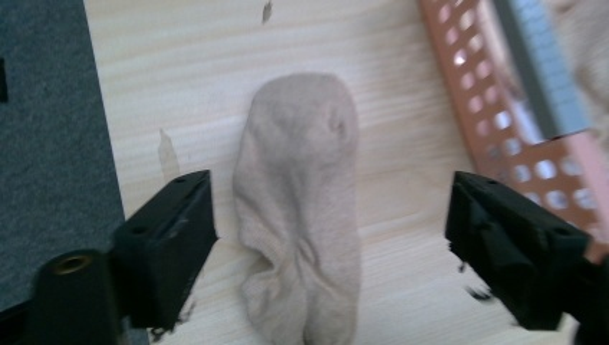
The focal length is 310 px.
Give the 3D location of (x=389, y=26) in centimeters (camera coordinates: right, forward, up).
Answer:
(5.8, 21.2, 10.0)

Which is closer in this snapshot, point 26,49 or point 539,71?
point 539,71

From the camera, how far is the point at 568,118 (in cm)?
12.0

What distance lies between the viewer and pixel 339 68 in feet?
0.672

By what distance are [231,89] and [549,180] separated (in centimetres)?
17.9

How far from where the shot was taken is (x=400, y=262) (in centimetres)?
19.1

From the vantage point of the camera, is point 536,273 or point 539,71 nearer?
point 536,273

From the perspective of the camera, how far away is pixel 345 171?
0.629ft

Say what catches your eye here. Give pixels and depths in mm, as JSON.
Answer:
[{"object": "sock", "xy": [302, 209], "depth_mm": 181}, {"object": "pink basket", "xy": [504, 121], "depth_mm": 165}]

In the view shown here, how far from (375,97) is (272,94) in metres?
0.067

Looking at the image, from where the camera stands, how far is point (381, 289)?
188mm

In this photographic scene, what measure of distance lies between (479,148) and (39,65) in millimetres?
1052

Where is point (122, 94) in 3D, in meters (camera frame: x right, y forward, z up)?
(-0.112, 0.190, 0.048)

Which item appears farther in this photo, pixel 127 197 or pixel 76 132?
pixel 76 132

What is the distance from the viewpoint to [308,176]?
185 millimetres

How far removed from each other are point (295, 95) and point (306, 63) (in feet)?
0.081

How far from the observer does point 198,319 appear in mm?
177

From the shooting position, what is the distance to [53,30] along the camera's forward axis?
0.827 meters
